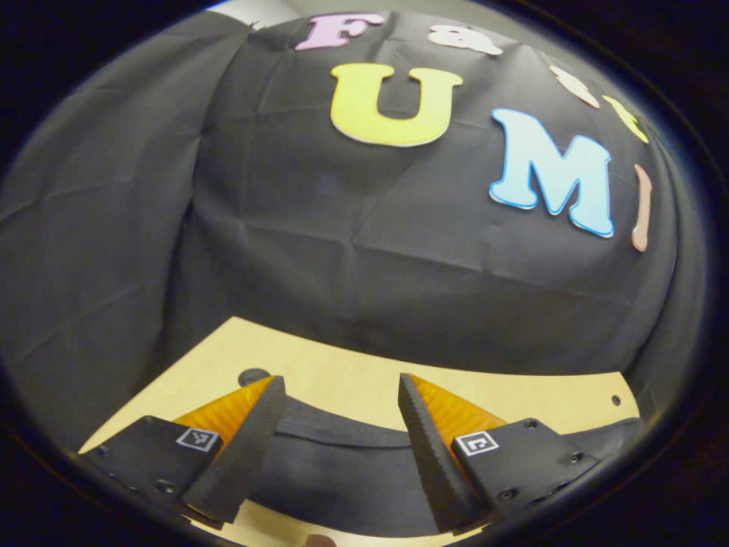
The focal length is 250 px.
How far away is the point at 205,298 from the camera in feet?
2.955

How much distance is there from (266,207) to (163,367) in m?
0.960

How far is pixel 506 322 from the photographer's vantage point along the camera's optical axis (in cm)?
53.0

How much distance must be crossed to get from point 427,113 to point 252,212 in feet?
2.025

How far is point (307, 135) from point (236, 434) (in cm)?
73.7

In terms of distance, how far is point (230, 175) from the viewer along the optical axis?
69.3 cm

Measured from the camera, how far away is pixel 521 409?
0.336 m

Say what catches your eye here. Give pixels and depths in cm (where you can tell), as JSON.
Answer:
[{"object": "table", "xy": [528, 394], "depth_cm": 37.5}, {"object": "jeans", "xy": [337, 471]}]

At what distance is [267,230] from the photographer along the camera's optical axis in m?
0.703

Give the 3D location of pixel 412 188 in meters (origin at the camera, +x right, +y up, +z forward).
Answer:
(0.118, 0.229, 0.542)

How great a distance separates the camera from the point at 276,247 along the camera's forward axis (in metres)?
0.706

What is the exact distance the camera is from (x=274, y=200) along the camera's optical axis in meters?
0.669

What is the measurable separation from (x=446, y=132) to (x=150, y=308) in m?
1.234

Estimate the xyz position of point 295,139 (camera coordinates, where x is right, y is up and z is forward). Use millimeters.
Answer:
(-190, 446, 590)

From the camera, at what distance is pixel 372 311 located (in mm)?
645

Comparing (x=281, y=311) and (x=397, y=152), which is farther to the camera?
(x=281, y=311)

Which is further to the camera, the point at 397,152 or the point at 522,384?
the point at 397,152
